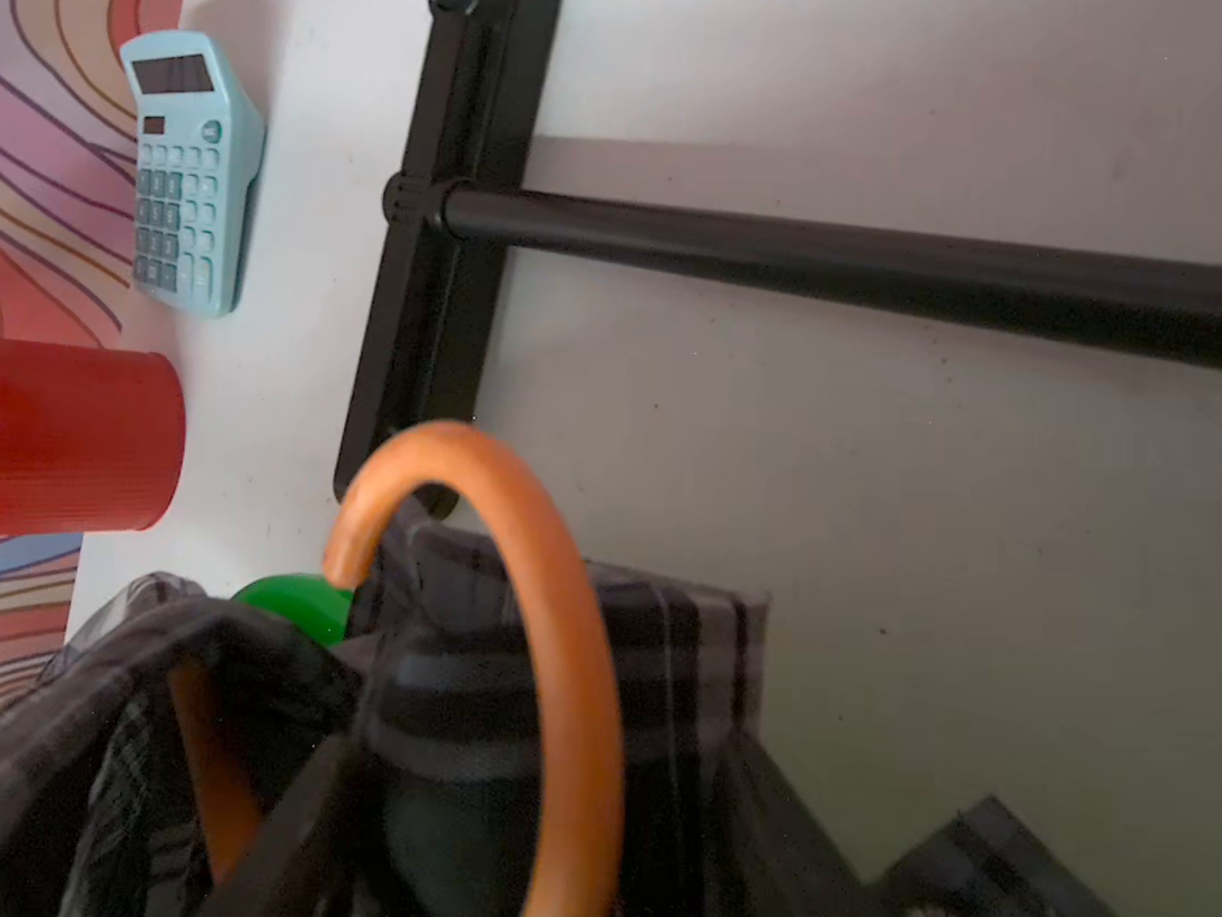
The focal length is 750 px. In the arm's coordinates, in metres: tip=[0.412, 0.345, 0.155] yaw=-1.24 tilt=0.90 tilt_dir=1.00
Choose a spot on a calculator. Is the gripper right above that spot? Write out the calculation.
Calculator: pixel (203, 130)
Going straight down, the gripper lands at: (582, 783)
Error right in the image ≈ -0.331 m
Error up in the image ≈ 0.225 m
Image right, in the arm's axes = (cos(yaw), sin(yaw)) = (cos(-1.24), sin(-1.24)) = (0.325, -0.946)
Image up, in the arm's axes = (-sin(yaw), cos(yaw)) = (0.946, 0.325)
Move = error right × image right + error up × image up = -0.331 × (0.325, -0.946) + 0.225 × (0.946, 0.325) = (0.105, 0.386) m
Target = tip + move = (0.412, 0.345) + (0.105, 0.386) = (0.517, 0.731) m
Distance to move = √(0.105² + 0.386²) = 0.400 m
Lined up (within 0.02 m)? 0.400 ≥ 0.02, so no
